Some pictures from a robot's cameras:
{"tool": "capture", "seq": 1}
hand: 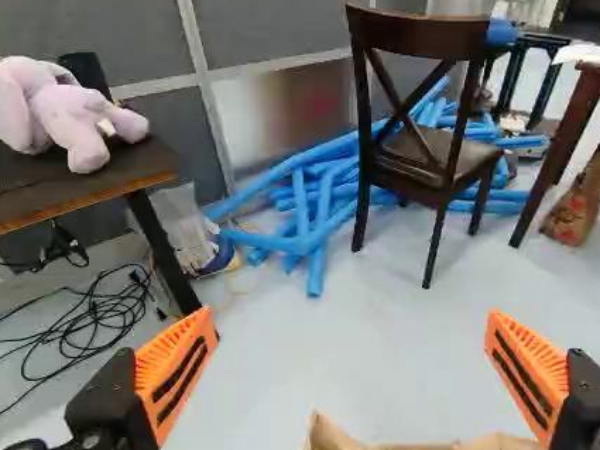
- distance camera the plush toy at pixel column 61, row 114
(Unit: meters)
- around 0.78m
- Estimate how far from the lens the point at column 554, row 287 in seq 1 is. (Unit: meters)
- around 1.22m
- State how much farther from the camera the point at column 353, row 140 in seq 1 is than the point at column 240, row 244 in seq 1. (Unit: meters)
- around 0.32m
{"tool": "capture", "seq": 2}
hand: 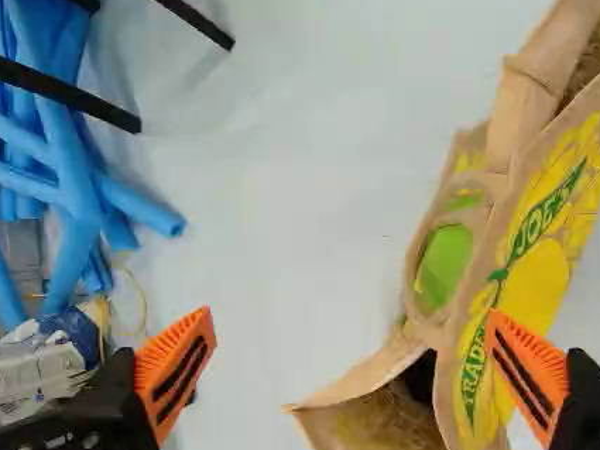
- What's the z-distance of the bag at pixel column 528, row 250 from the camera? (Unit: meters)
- around 0.33m
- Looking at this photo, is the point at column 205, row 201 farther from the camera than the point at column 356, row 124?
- yes
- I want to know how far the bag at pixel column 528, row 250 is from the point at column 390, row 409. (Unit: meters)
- around 0.27m
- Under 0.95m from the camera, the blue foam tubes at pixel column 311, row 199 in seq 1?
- no
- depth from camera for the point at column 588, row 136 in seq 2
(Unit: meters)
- around 0.29m
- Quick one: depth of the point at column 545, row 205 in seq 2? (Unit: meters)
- around 0.31m
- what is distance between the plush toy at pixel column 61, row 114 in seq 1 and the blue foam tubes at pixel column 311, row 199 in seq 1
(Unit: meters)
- around 0.98m
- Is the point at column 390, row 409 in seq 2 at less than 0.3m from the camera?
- no
